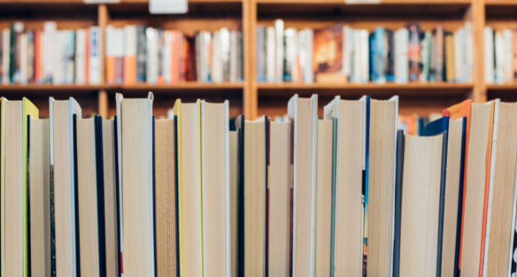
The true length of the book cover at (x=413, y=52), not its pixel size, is 0.2 m.
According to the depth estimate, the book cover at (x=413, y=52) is 2.0 m from the camera.
